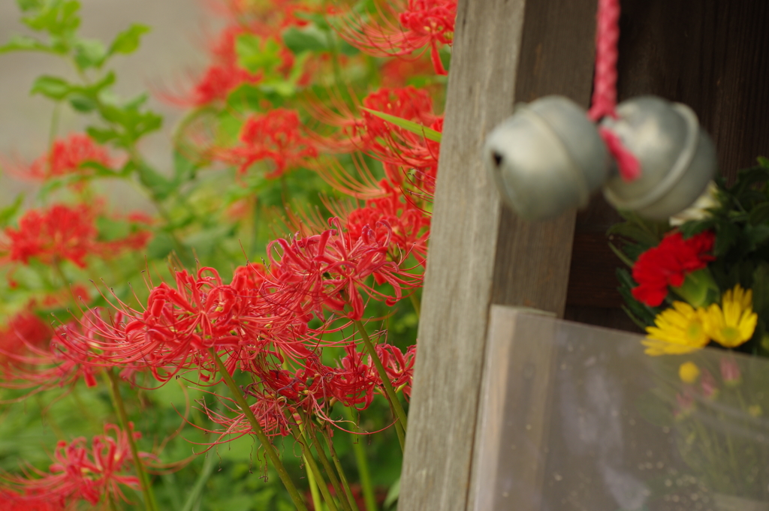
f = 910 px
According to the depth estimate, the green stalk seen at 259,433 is 66 centimetres from the camera.
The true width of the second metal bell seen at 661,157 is 6 centimetres.
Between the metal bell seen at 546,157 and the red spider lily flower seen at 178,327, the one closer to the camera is the metal bell.
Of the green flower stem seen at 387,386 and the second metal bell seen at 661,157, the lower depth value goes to the second metal bell.
